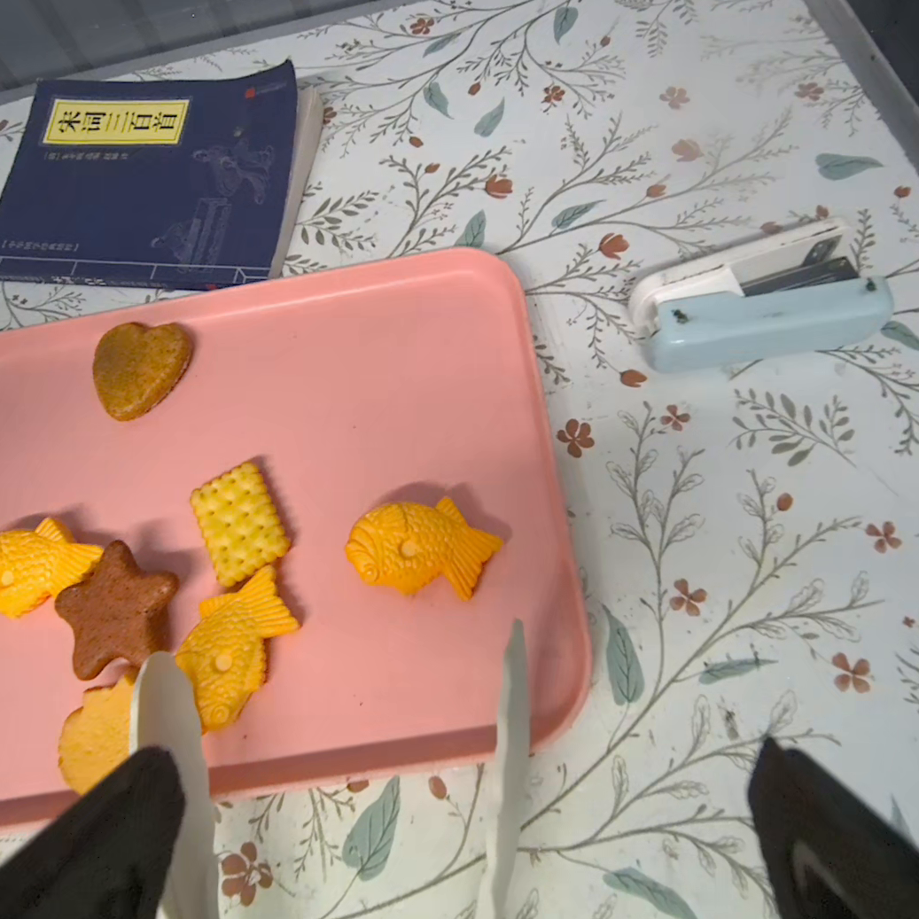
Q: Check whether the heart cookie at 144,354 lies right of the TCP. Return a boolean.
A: false
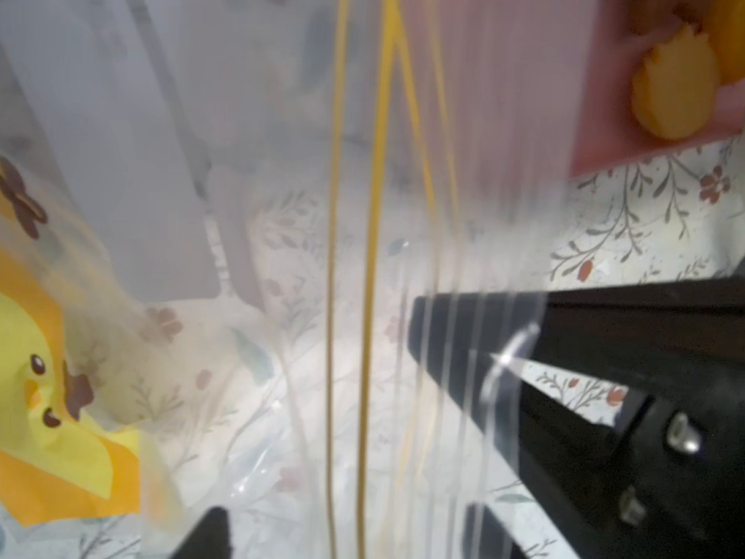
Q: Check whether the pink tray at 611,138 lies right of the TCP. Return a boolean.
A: true
